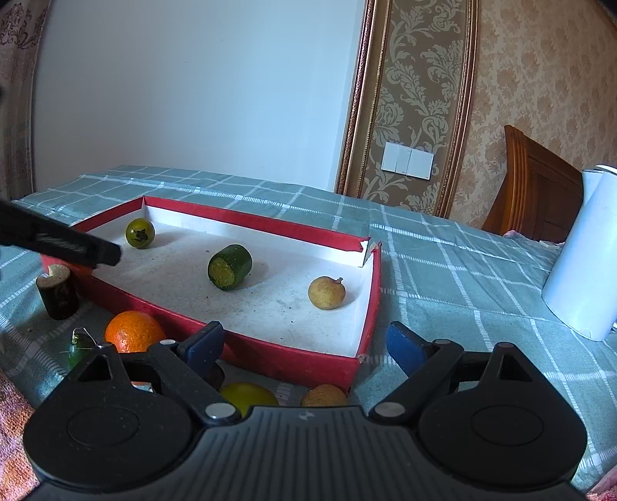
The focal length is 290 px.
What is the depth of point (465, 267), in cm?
37.7
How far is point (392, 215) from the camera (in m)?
0.544
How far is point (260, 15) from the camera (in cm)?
64.5
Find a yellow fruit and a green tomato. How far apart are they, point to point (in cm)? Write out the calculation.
Yellow fruit: pixel (326, 293), depth ≈ 23.3 cm
Green tomato: pixel (140, 230), depth ≈ 26.8 cm
Offset in the image plane ≈ 20.0 cm
Depth offset = 26.8 - 23.3 = 3.5 cm
Total distance = √(offset in the image plane² + depth offset²) = √(20.0² + 3.5²) = 20.3 cm
